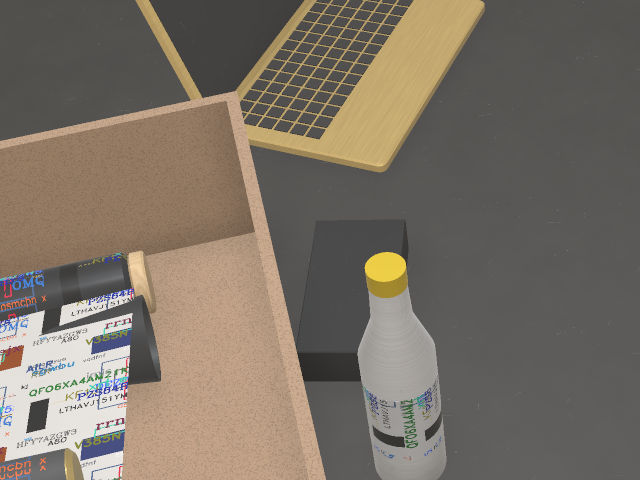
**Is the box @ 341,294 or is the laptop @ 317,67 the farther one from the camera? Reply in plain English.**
Between the box @ 341,294 and the laptop @ 317,67, the greater distance from the camera belongs to the laptop.

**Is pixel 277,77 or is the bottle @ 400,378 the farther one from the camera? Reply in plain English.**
Between pixel 277,77 and the bottle @ 400,378, the greater distance from the camera belongs to pixel 277,77.

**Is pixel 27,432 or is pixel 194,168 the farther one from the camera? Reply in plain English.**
Between pixel 27,432 and pixel 194,168, the greater distance from the camera belongs to pixel 194,168.

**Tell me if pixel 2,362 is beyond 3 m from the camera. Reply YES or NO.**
NO

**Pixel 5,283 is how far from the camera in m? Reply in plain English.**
Relative to the camera, pixel 5,283 sits at a depth of 1.3 m.

